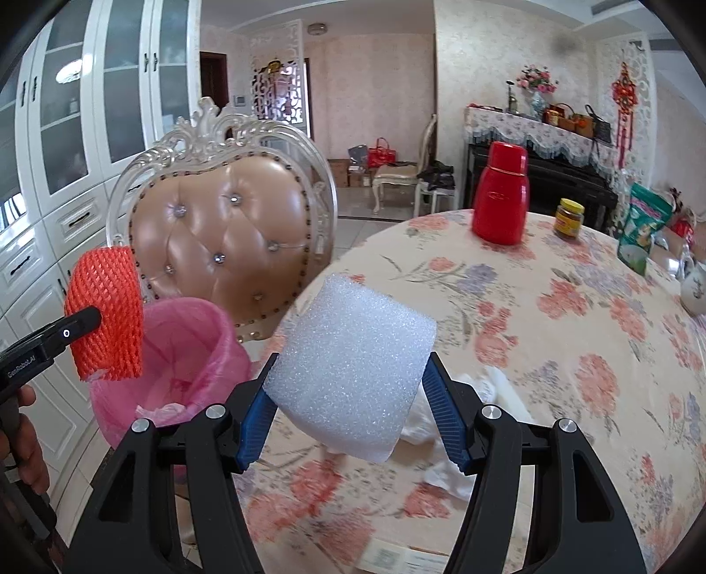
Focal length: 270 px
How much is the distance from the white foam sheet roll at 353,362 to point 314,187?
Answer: 51.7 centimetres
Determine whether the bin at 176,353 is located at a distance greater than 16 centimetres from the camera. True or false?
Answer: true
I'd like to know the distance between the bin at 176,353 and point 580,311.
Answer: 72.3 centimetres
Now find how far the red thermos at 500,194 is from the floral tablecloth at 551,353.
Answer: 37.2 centimetres
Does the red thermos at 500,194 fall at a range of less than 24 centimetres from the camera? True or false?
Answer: false
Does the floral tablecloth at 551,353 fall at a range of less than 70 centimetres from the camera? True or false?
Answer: true
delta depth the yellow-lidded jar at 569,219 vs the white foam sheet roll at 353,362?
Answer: 47.5 centimetres
